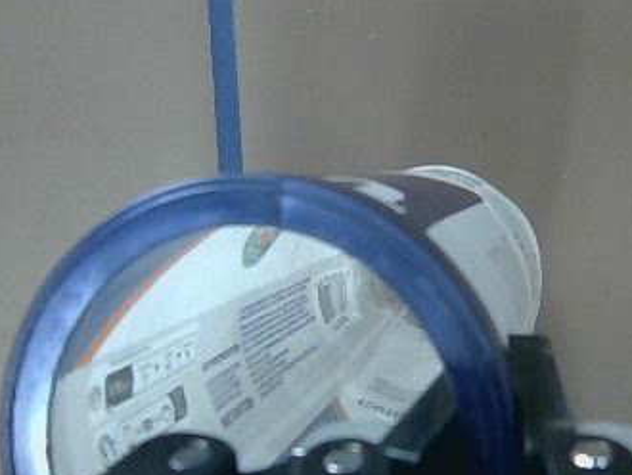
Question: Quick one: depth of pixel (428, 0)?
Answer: 35 cm

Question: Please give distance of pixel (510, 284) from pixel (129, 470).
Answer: 13 cm

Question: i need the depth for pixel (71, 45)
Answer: 37 cm

